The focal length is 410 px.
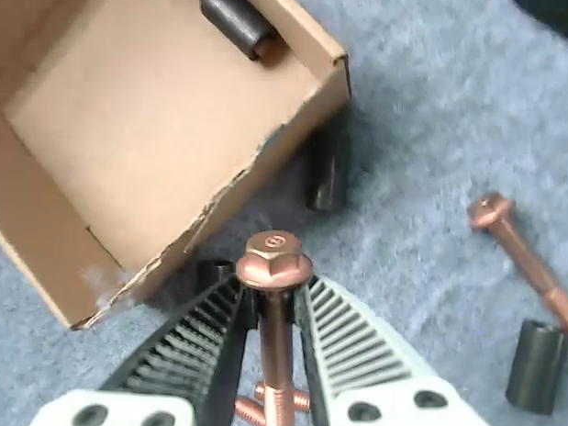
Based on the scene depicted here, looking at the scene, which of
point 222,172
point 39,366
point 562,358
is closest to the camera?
point 562,358

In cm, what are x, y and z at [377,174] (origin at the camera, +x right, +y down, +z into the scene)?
(4.4, -1.8, 19.4)

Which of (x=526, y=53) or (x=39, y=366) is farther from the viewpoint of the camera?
(x=39, y=366)

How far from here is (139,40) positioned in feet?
0.708

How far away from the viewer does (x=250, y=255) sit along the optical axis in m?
0.112

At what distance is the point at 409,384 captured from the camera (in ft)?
0.251

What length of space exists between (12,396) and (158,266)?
15.1 cm

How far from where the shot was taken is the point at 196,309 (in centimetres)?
10.3

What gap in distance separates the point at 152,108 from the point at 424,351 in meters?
0.179

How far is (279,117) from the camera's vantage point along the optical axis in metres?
0.201

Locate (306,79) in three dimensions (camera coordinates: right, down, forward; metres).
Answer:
(0.010, -0.064, 0.197)

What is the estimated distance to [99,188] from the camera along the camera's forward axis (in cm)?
22.3

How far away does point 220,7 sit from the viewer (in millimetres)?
187

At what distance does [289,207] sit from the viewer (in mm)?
203

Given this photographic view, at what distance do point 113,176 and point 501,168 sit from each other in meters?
0.191

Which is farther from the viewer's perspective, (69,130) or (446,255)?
(69,130)

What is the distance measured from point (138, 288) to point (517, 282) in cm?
16.4

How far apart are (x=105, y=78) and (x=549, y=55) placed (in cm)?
21.3

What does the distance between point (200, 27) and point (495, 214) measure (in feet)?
0.537

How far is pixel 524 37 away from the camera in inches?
7.02

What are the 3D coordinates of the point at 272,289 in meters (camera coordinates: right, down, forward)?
(-0.003, 0.020, 0.110)

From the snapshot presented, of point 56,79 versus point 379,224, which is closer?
point 379,224

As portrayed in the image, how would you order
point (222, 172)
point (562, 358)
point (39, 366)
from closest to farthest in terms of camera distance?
point (562, 358) < point (222, 172) < point (39, 366)
